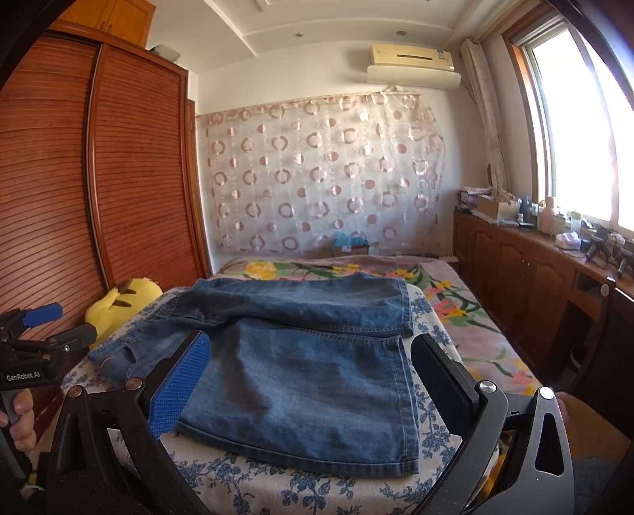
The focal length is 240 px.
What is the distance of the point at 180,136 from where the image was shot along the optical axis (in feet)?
3.848

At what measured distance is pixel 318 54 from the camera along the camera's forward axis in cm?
170.9

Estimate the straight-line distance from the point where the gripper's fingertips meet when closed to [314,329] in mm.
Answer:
273

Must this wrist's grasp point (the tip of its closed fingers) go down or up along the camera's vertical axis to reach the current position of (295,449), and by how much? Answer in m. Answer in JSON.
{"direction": "down", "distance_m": 0.147}

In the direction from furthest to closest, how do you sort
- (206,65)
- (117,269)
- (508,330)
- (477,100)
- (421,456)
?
(206,65)
(477,100)
(508,330)
(117,269)
(421,456)

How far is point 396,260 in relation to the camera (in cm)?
149.5

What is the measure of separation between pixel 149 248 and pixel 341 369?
111.0 cm

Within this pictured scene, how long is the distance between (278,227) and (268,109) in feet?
3.770

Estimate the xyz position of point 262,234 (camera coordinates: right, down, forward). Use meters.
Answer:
(-0.463, -0.270, 2.310)

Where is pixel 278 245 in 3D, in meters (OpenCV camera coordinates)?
(-0.305, -0.163, 2.320)

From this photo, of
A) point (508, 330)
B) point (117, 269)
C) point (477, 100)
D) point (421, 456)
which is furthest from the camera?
point (477, 100)

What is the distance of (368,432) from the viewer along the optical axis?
0.205 m

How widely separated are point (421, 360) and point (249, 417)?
216mm

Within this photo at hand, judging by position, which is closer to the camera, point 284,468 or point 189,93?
point 284,468

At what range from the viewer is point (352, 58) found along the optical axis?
5.503 ft

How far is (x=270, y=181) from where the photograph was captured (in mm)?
2139

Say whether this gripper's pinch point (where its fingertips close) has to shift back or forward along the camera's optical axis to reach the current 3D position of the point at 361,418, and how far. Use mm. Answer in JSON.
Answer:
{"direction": "forward", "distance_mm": 102}

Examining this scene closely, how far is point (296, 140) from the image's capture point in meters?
1.990

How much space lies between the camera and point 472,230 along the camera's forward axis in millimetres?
1671

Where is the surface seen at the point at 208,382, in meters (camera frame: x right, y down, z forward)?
(-0.141, 0.167, 0.288)

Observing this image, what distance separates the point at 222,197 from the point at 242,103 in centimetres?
97.5

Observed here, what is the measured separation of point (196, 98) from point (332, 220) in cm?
198.7

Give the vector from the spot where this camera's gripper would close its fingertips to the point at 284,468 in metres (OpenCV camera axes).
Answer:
(-0.027, 0.169, 0.049)

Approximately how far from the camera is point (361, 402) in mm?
252

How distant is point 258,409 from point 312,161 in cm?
209.5

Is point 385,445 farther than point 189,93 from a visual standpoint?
No
